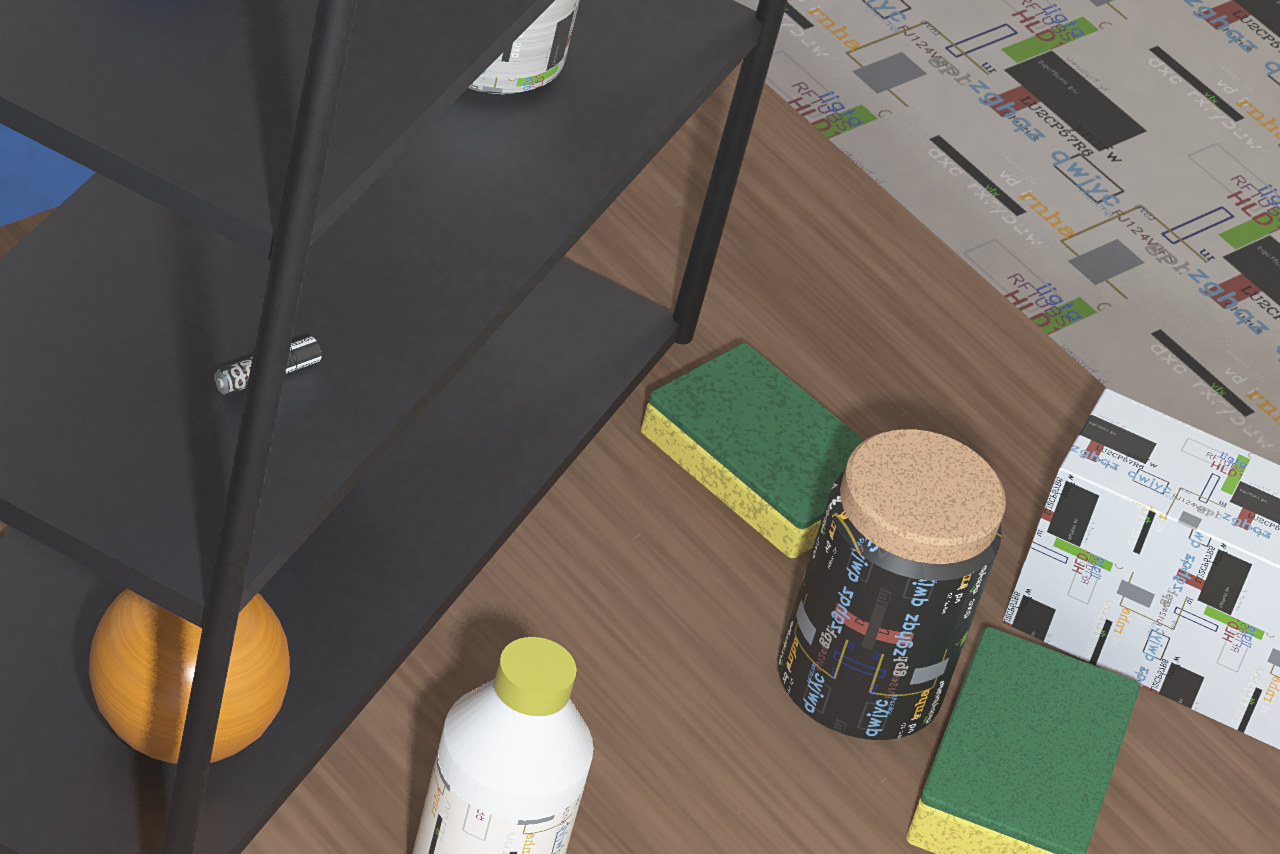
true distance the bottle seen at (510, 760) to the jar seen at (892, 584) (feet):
0.7
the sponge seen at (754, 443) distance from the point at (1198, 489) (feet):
0.7
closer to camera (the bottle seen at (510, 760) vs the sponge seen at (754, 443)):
bottle
